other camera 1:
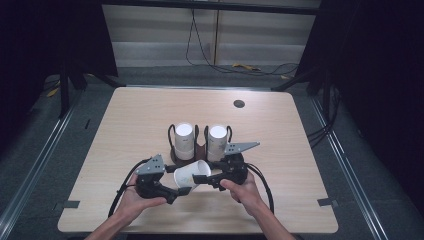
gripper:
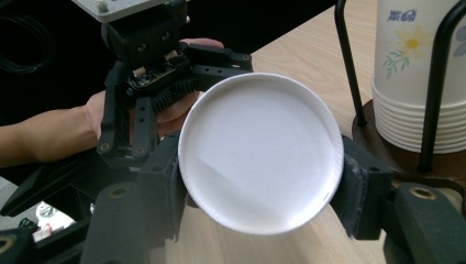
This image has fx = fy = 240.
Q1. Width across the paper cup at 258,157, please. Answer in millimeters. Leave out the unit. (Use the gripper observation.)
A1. 53

